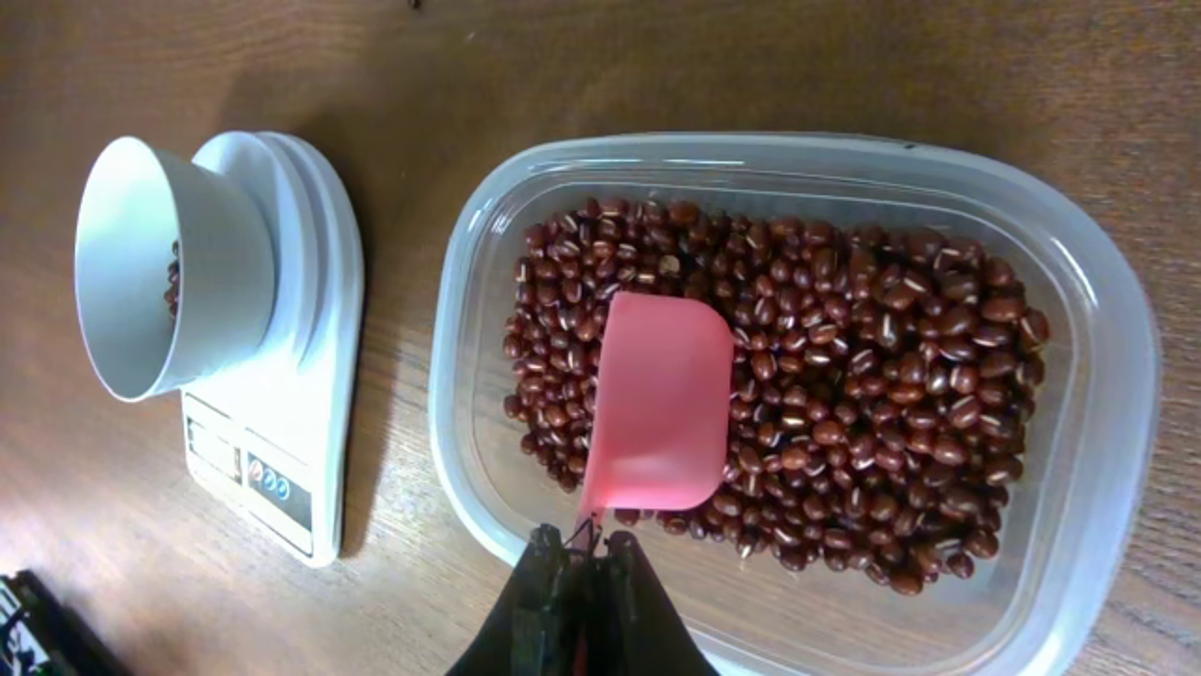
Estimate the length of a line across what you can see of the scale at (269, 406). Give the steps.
Actual size ≈ 22.0 cm
Edge pixels: (262, 529), (282, 136)
Size in the image = √((282 - 262)² + (529 - 136)²) = 394 px
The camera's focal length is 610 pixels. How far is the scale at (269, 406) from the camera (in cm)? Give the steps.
Depth = focal length · actual size / size in the image = 610 · 22.0 / 394 = 34.1 cm
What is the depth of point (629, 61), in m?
0.229
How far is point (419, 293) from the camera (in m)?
0.295
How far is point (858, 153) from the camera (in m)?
0.117
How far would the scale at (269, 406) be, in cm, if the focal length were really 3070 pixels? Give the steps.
Depth = focal length · actual size / size in the image = 3070 · 22.0 / 394 = 171.4 cm
